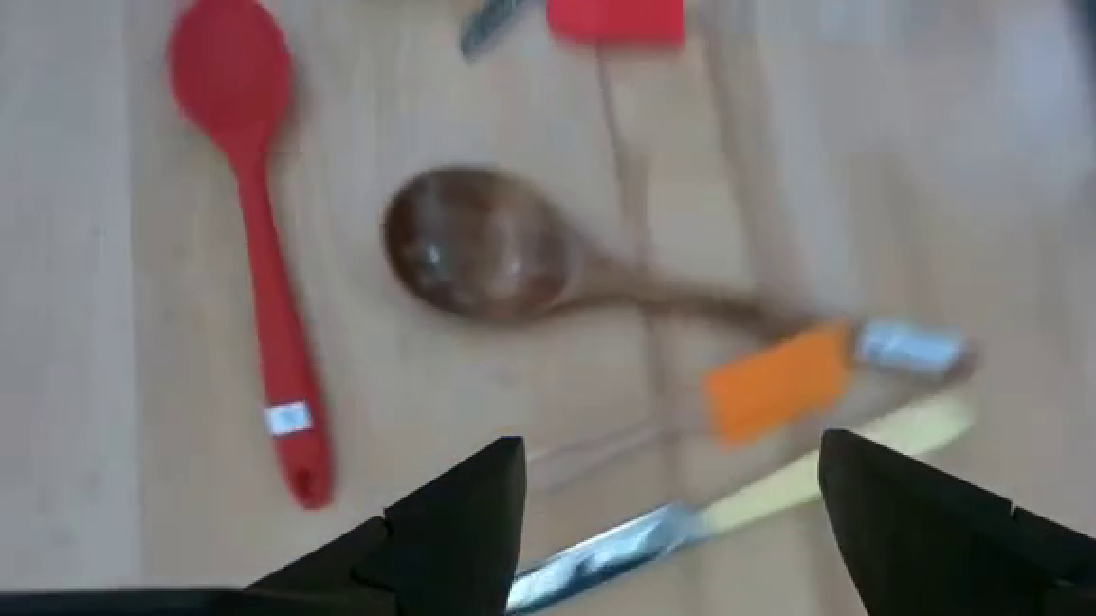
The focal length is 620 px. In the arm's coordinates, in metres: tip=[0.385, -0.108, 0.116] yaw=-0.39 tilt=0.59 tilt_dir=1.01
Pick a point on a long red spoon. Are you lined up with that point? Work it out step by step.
Long red spoon: pixel (249, 209)
Spot straight below the gripper: (603, 473)
Error right in the image ≈ -0.133 m
Error up in the image ≈ 0.095 m
Image right, in the arm's axes = (cos(yaw), sin(yaw)) = (cos(-0.39), sin(-0.39)) = (0.925, -0.380)
Image up, in the arm's axes = (-sin(yaw), cos(yaw)) = (0.380, 0.925)
Move = error right * image right + error up * image up = -0.133 * (0.925, -0.380) + 0.095 * (0.380, 0.925) = (-0.087, 0.138) m
New position = tip + move = (0.385, -0.108) + (-0.087, 0.138) = (0.298, 0.030) m
Distance to move = sqrt((-0.087)^2 + 0.138^2) = 0.163 m
Lined up (within 0.02 m)? 0.163 >= 0.02, so no
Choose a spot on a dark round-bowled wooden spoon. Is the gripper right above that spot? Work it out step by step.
Dark round-bowled wooden spoon: pixel (497, 247)
Spot straight below the gripper: (603, 473)
Error right in the image ≈ -0.041 m
Error up in the image ≈ 0.082 m
Image right, in the arm's axes = (cos(yaw), sin(yaw)) = (cos(-0.39), sin(-0.39)) = (0.925, -0.380)
Image up, in the arm's axes = (-sin(yaw), cos(yaw)) = (0.380, 0.925)
Move = error right * image right + error up * image up = -0.041 * (0.925, -0.380) + 0.082 * (0.380, 0.925) = (-0.007, 0.091) m
New position = tip + move = (0.385, -0.108) + (-0.007, 0.091) = (0.378, -0.017) m
Distance to move = sqrt((-0.007)^2 + 0.091^2) = 0.091 m
Lined up (within 0.02 m)? 0.091 >= 0.02, so no
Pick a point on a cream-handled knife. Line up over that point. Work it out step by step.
Cream-handled knife: pixel (721, 512)
Spot straight below the gripper: (603, 473)
Error right in the image ≈ 0.042 m
Error up in the image ≈ -0.014 m
Image right, in the arm's axes = (cos(yaw), sin(yaw)) = (cos(-0.39), sin(-0.39)) = (0.925, -0.380)
Image up, in the arm's axes = (-sin(yaw), cos(yaw)) = (0.380, 0.925)
Move = error right * image right + error up * image up = 0.042 * (0.925, -0.380) + (-0.014) * (0.380, 0.925) = (0.034, -0.029) m
New position = tip + move = (0.385, -0.108) + (0.034, -0.029) = (0.419, -0.137) m
Distance to move = sqrt(0.034^2 + (-0.029)^2) = 0.045 m
Lined up to begin with (within 0.02 m)? 0.045 >= 0.02, so no
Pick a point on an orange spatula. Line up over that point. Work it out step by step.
Orange spatula: pixel (778, 380)
Spot straight below the gripper: (603, 473)
Error right in the image ≈ 0.066 m
Error up in the image ≈ 0.035 m
Image right, in the arm's axes = (cos(yaw), sin(yaw)) = (cos(-0.39), sin(-0.39)) = (0.925, -0.380)
Image up, in the arm's axes = (-sin(yaw), cos(yaw)) = (0.380, 0.925)
Move = error right * image right + error up * image up = 0.066 * (0.925, -0.380) + 0.035 * (0.380, 0.925) = (0.074, 0.007) m
New position = tip + move = (0.385, -0.108) + (0.074, 0.007) = (0.459, -0.101) m
Distance to move = sqrt(0.074^2 + 0.007^2) = 0.074 m
Lined up to begin with (within 0.02 m)? 0.074 >= 0.02, so no
